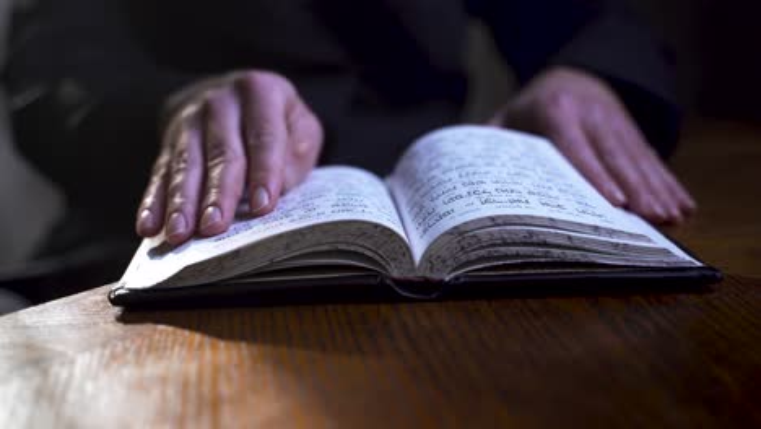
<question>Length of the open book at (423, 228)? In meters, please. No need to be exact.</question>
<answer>0.28 m</answer>
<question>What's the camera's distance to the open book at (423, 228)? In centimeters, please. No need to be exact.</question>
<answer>51 cm</answer>
